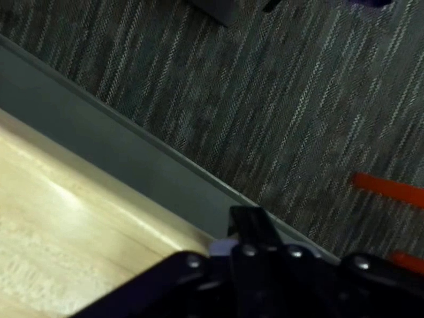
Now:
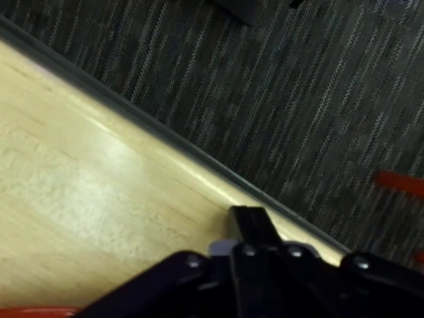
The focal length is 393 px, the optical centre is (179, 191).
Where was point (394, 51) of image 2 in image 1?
[371, 53]
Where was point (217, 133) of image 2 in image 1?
[194, 135]
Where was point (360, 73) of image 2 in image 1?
[337, 75]
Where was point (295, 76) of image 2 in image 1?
[273, 78]
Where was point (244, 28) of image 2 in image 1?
[221, 28]
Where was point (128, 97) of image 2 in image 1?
[104, 99]
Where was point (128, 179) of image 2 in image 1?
[58, 228]
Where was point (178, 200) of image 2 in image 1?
[116, 251]
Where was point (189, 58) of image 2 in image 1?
[166, 59]
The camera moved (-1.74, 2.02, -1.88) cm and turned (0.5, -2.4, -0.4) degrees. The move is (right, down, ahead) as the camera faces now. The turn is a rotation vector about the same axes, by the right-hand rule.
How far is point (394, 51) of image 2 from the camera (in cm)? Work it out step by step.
Match in image 1: (371, 53)
Lens distortion: small
Corrected for the turn = (371, 53) rotated by (-0.5, 2.4, 0.4) degrees = (392, 55)
Disparity in y = 55 - 51 = 4 px, too small to triangulate
Estimated depth: about 109.1 cm
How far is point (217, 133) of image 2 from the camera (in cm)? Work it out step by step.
Match in image 1: (194, 135)
Lens distortion: small
Corrected for the turn = (194, 135) rotated by (-0.5, 2.4, 0.4) degrees = (211, 139)
Disparity in x = 211 - 217 = -6 px, too small to triangulate
Estimated depth: about 112.7 cm
